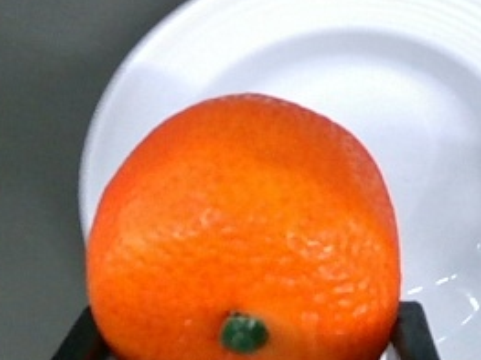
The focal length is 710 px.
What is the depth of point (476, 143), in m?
0.312
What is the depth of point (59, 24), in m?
0.306
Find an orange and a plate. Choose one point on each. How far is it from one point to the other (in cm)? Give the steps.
Orange: at (244, 247), depth ≈ 13.2 cm
Plate: at (474, 110), depth ≈ 30.4 cm
Gap in the image plane ≈ 8.8 cm
Depth gap = 30.4 - 13.2 = 17.2 cm
Straight-line distance = √(gap in the image plane² + depth gap²) = √(8.8² + 17.2²) = 19.3 cm
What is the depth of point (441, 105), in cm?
30.7
